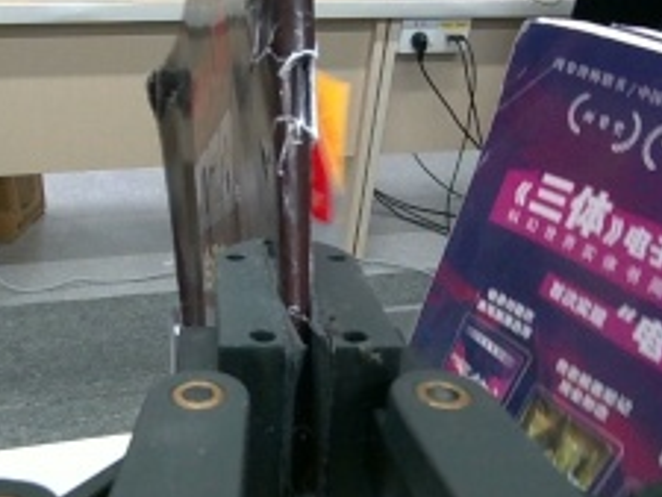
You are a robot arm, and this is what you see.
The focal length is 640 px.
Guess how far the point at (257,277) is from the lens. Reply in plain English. Seen from the camera, the point at (257,277) lies at a depth of 3.8 in.
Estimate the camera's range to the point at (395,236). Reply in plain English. Seen from the camera, the point at (395,236) lies at a depth of 79.6 in.
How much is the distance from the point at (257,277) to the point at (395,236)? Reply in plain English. The actual distance between the point at (257,277) and the point at (395,236) is close to 76.3 in.
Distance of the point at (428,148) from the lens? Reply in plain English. The range from the camera to the point at (428,148) is 68.1 in.
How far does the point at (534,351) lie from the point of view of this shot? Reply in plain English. By my estimate, the point at (534,351) is 10.4 in from the camera.
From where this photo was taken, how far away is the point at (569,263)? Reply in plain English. The distance from the camera to the point at (569,263) comes out to 9.8 in.
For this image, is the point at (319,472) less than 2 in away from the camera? No.
